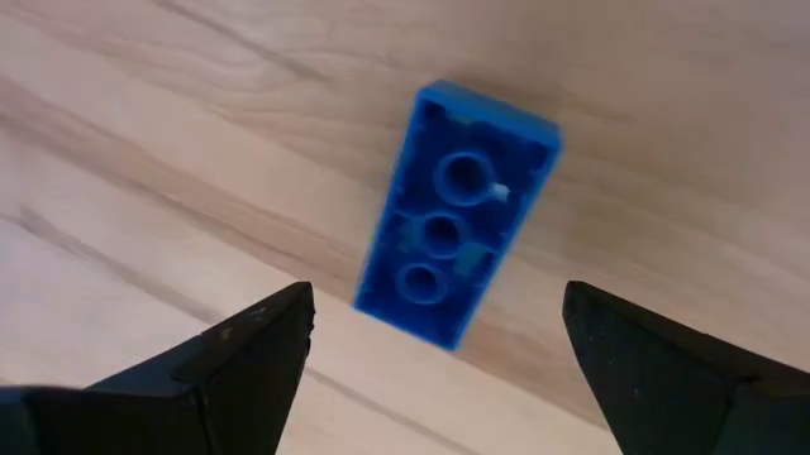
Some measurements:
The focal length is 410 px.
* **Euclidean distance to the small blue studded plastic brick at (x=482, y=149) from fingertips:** 4 centimetres.
